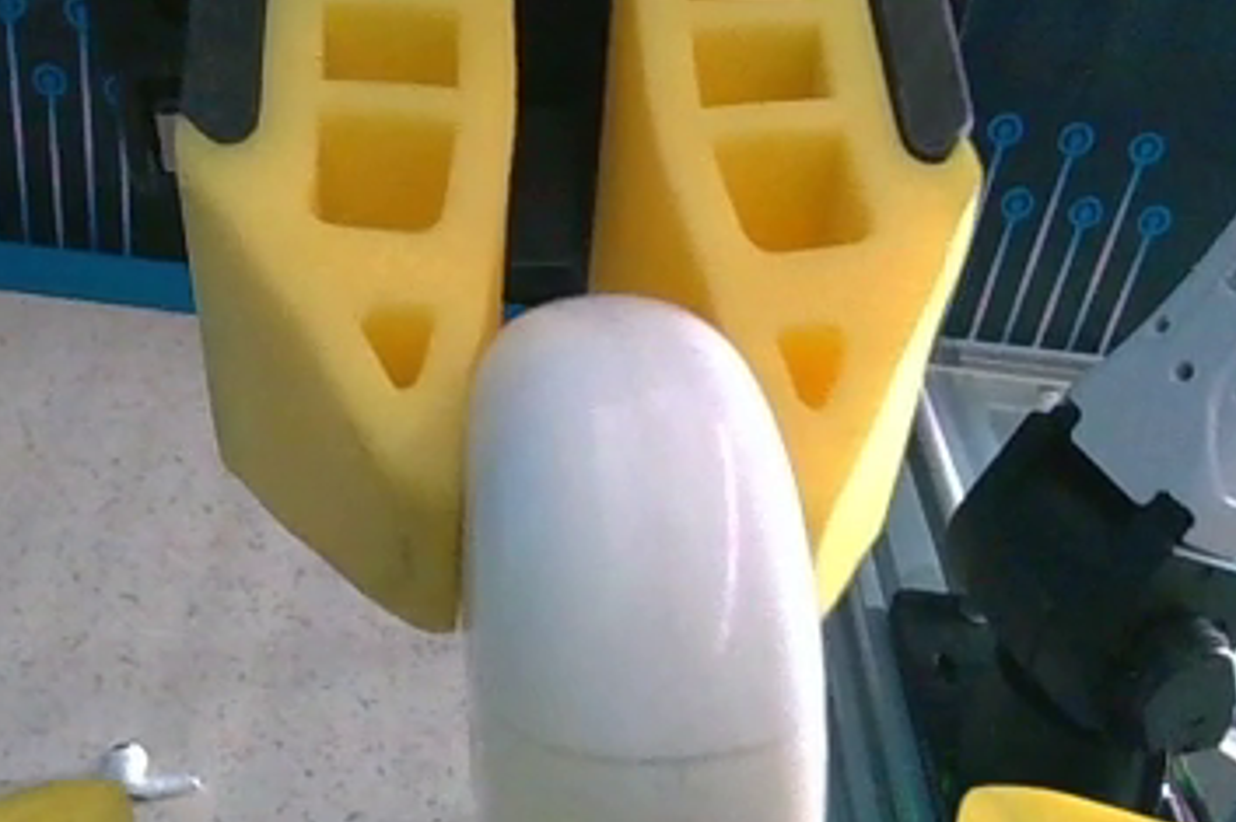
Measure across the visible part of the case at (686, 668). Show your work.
True size ~ 2.0 cm
Endpoints: (467, 668), (821, 668)
Size in pixels = 821 - 467 = 354 px
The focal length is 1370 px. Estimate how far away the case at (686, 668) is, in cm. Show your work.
Depth = focal length * true size / size in pixels = 1370 * 2.0 / 354 = 7.7 cm
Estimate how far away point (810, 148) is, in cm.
10.6
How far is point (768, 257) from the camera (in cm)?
10.0
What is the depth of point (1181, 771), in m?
0.483
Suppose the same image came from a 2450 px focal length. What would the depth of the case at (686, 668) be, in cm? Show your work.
Depth = focal length * true size / size in pixels = 2450 * 2.0 / 354 = 13.8 cm
